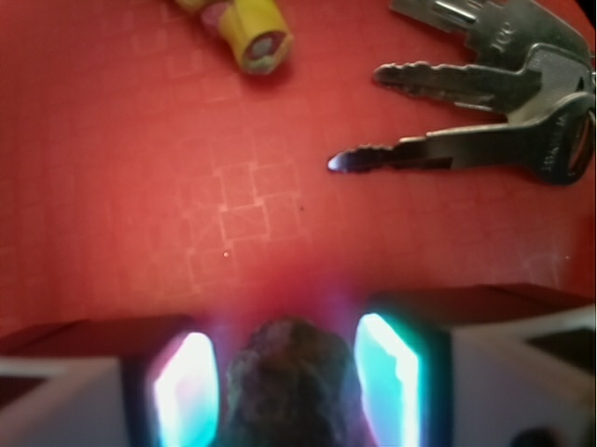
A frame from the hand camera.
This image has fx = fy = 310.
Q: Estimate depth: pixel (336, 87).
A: approximately 2.8 inches
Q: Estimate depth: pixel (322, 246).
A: approximately 2.7 inches
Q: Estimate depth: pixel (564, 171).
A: approximately 2.6 inches
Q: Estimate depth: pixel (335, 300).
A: approximately 2.6 inches
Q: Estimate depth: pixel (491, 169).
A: approximately 2.8 inches
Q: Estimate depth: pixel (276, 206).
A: approximately 2.7 inches
